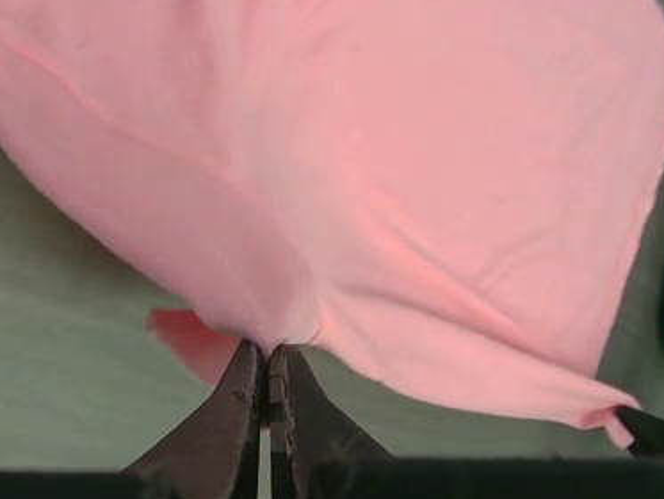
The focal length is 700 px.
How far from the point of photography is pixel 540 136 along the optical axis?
0.518 m

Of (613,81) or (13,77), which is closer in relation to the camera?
(13,77)

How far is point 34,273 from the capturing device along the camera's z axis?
283 millimetres

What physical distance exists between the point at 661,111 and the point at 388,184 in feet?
1.284

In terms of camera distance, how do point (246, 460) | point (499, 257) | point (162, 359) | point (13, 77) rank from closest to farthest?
point (246, 460) < point (13, 77) < point (162, 359) < point (499, 257)

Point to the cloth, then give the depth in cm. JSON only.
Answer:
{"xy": [321, 106], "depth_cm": 34.8}

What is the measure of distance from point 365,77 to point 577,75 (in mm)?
246

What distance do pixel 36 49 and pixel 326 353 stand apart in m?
0.226

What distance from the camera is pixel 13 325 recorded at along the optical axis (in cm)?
27.9

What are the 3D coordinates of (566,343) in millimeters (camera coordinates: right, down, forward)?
(188, 75, 571)

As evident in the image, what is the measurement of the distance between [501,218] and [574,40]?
0.529 ft

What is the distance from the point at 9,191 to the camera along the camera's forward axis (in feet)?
0.899

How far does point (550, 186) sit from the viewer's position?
534mm

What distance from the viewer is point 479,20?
45.0 cm

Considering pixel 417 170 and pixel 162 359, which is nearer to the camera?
pixel 162 359

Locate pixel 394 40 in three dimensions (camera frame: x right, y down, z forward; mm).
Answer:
(34, -115, 391)

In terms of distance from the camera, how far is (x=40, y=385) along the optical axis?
289mm

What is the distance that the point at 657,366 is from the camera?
2.400 feet
